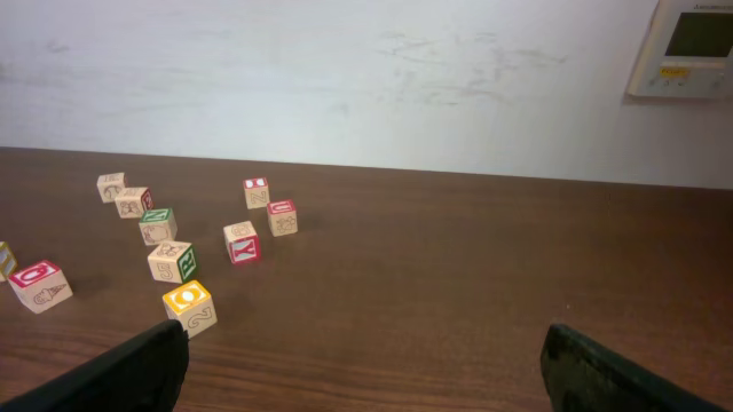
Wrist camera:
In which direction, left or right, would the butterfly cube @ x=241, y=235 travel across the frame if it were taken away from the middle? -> left
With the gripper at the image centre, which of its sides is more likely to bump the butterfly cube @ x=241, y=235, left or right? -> left
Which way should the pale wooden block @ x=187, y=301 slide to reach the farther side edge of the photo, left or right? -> right
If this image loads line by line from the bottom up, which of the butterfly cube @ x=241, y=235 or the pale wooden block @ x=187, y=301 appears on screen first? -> the pale wooden block
